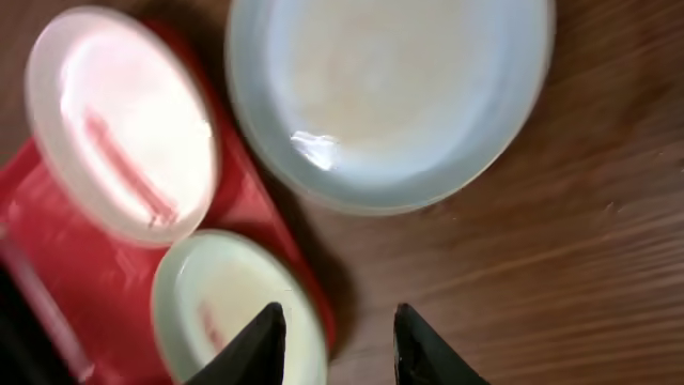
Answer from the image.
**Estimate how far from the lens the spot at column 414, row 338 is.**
7 cm.

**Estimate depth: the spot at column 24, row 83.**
34 cm.

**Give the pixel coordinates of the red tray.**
column 64, row 279

